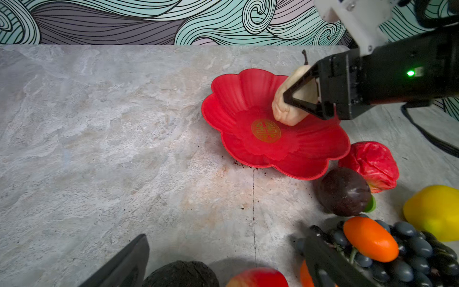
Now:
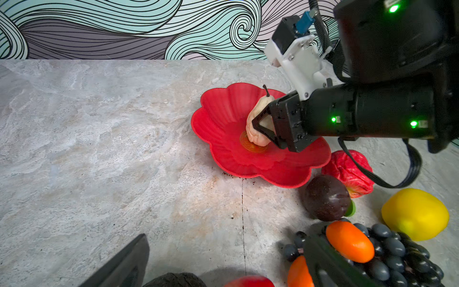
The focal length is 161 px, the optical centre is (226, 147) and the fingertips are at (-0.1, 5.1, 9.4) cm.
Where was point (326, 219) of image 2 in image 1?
[343, 214]
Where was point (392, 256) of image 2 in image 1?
[417, 257]
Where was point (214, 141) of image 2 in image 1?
[225, 130]
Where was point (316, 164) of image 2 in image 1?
[334, 156]
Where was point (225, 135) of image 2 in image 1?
[236, 123]
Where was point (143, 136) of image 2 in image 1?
[152, 123]
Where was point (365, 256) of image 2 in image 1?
[389, 255]
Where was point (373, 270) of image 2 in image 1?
[395, 270]
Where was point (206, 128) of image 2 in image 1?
[217, 115]
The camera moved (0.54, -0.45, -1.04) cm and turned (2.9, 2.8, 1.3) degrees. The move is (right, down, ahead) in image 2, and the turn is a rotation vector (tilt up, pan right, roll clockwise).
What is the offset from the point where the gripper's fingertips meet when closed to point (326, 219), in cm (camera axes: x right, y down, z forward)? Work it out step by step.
In image 1: (343, 214)
Lens distortion: small
Without the rotation = (343, 214) rotated by (-2.9, -2.8, -1.3) degrees = (335, 219)
Shift in x = 335 − 326 = 9 px, too small to triangulate
Estimated depth ≈ 22.5 cm
Right of the camera ≈ 14.1 cm
Down from the camera ≈ 9.4 cm
Offset = (right, down, depth) − fingertips = (14.1, 9.4, 22.5) − (-0.1, 5.1, 9.4) = (14.2, 4.3, 13.1) cm
If I closed now, would that point be between the fingertips? no
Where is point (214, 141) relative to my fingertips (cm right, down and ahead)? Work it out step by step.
In image 1: (225, 130)
Lens distortion: small
Without the rotation = (225, 130) rotated by (-2.9, -2.8, -1.3) degrees = (217, 138)
Shift in x = 217 − 214 = 3 px, too small to triangulate
Estimated depth ≈ 29.5 cm
Right of the camera ≈ -2.1 cm
Down from the camera ≈ -0.9 cm
Offset = (right, down, depth) − fingertips = (-2.1, -0.9, 29.5) − (-0.1, 5.1, 9.4) = (-2.0, -6.0, 20.1) cm
If I closed now, would that point be between the fingertips? no
